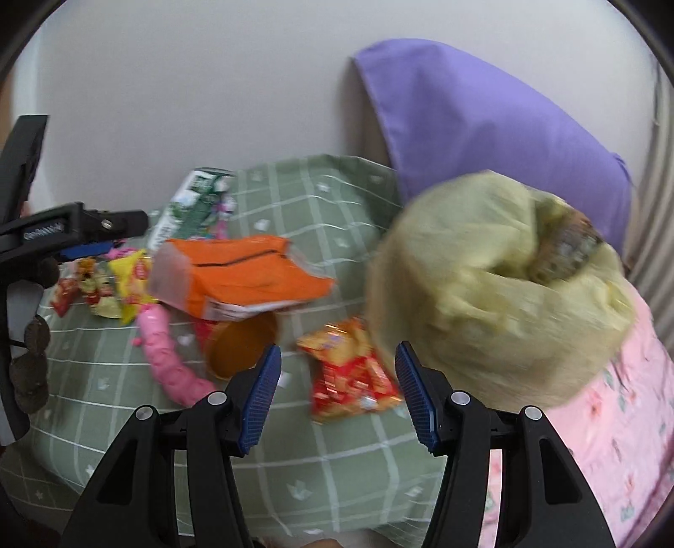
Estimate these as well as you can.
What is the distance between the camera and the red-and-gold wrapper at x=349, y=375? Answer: 19.3 cm
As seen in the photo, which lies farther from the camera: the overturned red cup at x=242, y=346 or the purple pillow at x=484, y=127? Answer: the purple pillow
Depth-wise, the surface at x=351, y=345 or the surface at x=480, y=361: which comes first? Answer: the surface at x=480, y=361
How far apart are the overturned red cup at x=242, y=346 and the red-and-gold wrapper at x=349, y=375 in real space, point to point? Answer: 9.0 cm
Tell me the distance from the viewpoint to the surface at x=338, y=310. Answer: 25.6 cm
